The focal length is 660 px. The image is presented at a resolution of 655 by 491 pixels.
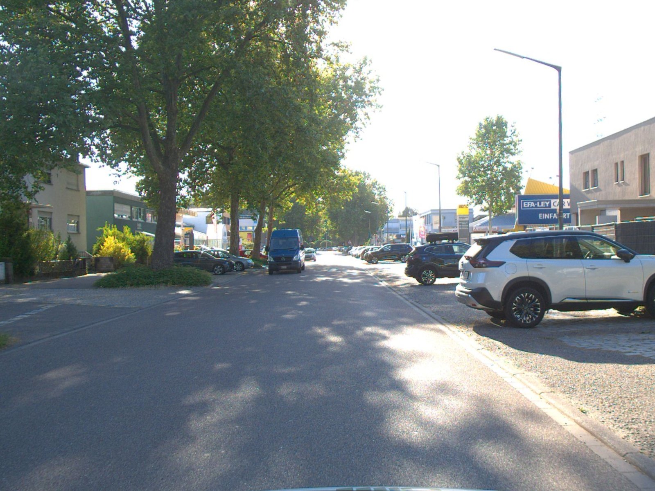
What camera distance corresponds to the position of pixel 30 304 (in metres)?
18.3

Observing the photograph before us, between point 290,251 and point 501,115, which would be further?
point 501,115

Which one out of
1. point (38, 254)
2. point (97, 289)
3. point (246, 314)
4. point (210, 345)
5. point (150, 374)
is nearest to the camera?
point (150, 374)

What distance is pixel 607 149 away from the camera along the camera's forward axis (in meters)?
42.5

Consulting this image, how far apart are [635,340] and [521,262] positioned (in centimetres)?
321

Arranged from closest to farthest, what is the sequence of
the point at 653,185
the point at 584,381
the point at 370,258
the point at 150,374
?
the point at 584,381
the point at 150,374
the point at 653,185
the point at 370,258

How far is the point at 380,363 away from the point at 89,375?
3.36 metres

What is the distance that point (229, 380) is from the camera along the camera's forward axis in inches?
272

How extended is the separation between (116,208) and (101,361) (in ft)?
182

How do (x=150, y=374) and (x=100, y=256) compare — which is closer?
(x=150, y=374)

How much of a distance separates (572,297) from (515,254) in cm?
130

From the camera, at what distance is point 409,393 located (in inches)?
252

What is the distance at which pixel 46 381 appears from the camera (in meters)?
7.32

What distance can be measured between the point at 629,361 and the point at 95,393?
19.6 ft

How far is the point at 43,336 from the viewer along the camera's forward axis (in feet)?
38.0

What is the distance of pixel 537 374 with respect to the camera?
284 inches

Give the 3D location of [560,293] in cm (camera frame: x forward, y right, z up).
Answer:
(1203, 430, -84)

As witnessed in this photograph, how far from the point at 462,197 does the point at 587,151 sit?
25158 mm

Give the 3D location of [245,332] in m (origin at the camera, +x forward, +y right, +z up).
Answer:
(10.93, -1.35, -1.35)

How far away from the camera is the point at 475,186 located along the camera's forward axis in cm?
7105

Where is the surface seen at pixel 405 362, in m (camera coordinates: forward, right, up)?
(8.28, 0.98, -1.40)

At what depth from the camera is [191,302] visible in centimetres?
1885

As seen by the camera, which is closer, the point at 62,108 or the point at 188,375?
the point at 188,375
